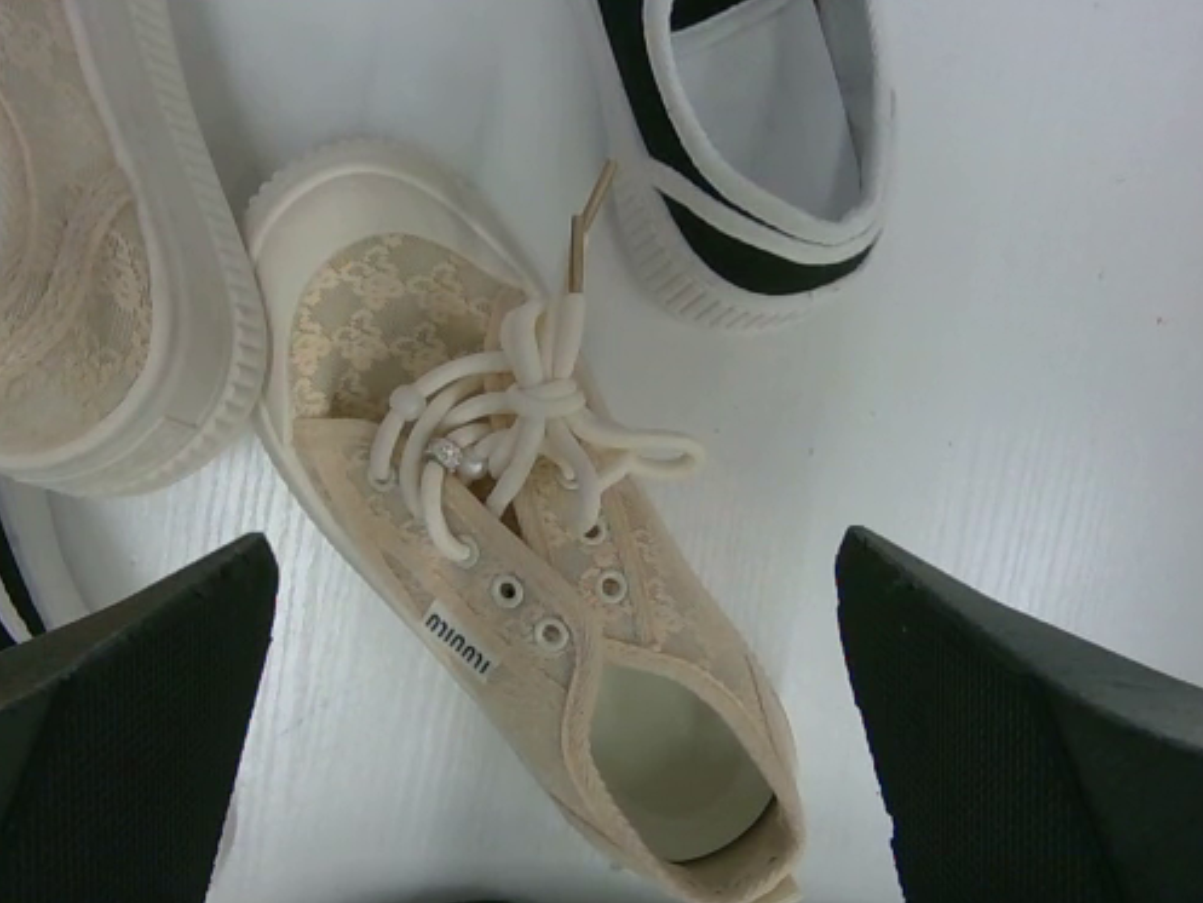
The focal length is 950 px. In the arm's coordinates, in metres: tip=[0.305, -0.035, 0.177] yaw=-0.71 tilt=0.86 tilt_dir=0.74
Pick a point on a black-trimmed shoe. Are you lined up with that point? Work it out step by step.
Black-trimmed shoe: at (746, 100)
Going straight down, the gripper lands at: (501, 494)
Error right in the image ≈ 0.081 m
Error up in the image ≈ 0.118 m
Image right, in the arm's axes = (cos(yaw), sin(yaw)) = (cos(-0.71), sin(-0.71)) = (0.758, -0.652)
Image up, in the arm's axes = (-sin(yaw), cos(yaw)) = (0.652, 0.758)
Move = error right × image right + error up × image up = 0.081 × (0.758, -0.652) + 0.118 × (0.652, 0.758) = (0.138, 0.037) m
Goal = tip + move = (0.305, -0.035) + (0.138, 0.037) = (0.443, 0.002) m
Length of the move = √(0.138² + 0.037²) = 0.143 m
Lined up (within 0.02 m)? 0.143 ≥ 0.02, so no
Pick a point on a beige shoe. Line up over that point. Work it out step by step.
Beige shoe: at (434, 429)
Going straight down, the gripper lands at: (501, 494)
Error right in the image ≈ -0.017 m
Error up in the image ≈ 0.017 m
Image right, in the arm's axes = (cos(yaw), sin(yaw)) = (cos(-0.71), sin(-0.71)) = (0.758, -0.652)
Image up, in the arm's axes = (-sin(yaw), cos(yaw)) = (0.652, 0.758)
Move = error right × image right + error up × image up = -0.017 × (0.758, -0.652) + 0.017 × (0.652, 0.758) = (-0.002, 0.024) m
Goal = tip + move = (0.305, -0.035) + (-0.002, 0.024) = (0.303, -0.011) m
Length of the move = √((-0.002)² + 0.024²) = 0.024 m
Already lined up (within 0.02 m)? 0.024 ≥ 0.02, so no
